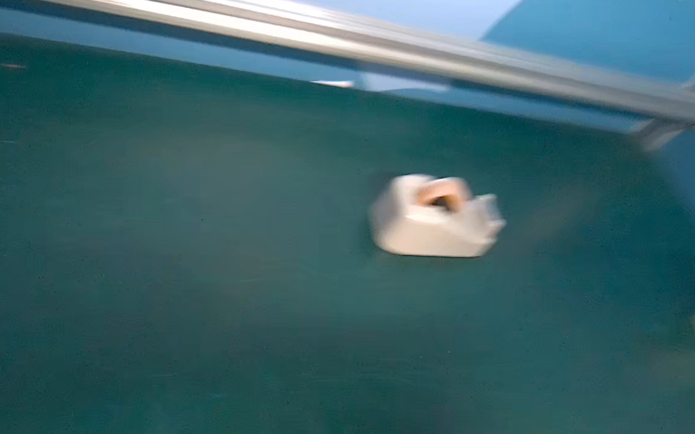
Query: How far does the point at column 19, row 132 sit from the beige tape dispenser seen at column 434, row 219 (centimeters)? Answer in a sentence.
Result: A string stretched from the beige tape dispenser seen at column 434, row 219 to the point at column 19, row 132 would measure 35.0 cm.
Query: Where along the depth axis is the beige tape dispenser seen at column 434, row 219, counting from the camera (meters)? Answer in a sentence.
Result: The estimated depth of the beige tape dispenser seen at column 434, row 219 from the camera is 0.371 m.
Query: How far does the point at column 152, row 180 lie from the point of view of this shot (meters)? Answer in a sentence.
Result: The depth of the point at column 152, row 180 is 0.320 m.
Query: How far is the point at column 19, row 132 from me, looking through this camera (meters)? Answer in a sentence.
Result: The point at column 19, row 132 sits 0.292 m from the camera.
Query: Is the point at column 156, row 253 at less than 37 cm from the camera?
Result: Yes
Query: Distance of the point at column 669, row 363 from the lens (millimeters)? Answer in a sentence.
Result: The point at column 669, row 363 is at a depth of 469 mm.
